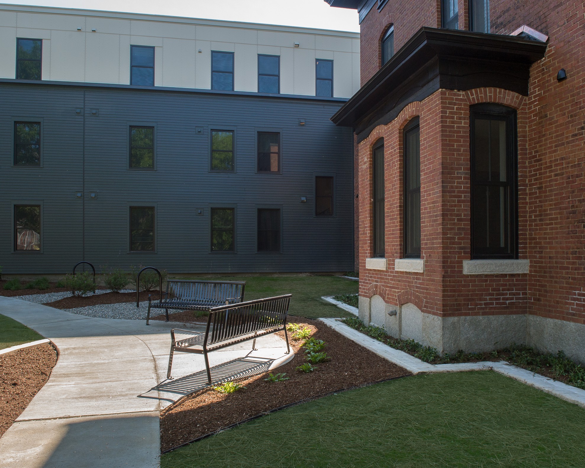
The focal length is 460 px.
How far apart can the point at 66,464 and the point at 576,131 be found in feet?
21.7

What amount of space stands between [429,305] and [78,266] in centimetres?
1588

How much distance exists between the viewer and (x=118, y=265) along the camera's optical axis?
18734mm

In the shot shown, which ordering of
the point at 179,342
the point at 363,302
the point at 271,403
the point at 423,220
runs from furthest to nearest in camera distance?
the point at 363,302, the point at 423,220, the point at 179,342, the point at 271,403

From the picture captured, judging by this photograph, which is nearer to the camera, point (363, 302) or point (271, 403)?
point (271, 403)

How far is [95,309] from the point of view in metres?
11.8

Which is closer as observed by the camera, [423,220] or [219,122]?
[423,220]

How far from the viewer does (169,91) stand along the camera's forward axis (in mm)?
19469

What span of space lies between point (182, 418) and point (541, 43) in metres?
6.57

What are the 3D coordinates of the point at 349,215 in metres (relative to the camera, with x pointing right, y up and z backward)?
(2.55, 0.83, -20.69)

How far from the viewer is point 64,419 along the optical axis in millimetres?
4371

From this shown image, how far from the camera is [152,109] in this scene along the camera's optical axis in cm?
1941

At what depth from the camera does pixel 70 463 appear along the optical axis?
11.5ft

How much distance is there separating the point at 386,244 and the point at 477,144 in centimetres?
240

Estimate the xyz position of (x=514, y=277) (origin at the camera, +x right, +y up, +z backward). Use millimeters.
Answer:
(3194, -623, -6602)

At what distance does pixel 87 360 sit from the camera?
6625mm

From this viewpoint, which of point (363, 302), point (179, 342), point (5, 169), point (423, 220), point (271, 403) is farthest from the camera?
point (5, 169)

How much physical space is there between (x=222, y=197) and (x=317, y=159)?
453 centimetres

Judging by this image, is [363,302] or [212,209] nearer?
[363,302]

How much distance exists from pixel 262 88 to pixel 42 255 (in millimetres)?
11682

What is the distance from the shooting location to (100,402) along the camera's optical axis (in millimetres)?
4883

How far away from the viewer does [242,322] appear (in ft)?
20.7

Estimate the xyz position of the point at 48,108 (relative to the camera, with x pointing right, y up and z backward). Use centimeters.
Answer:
(-997, 512, -1872)
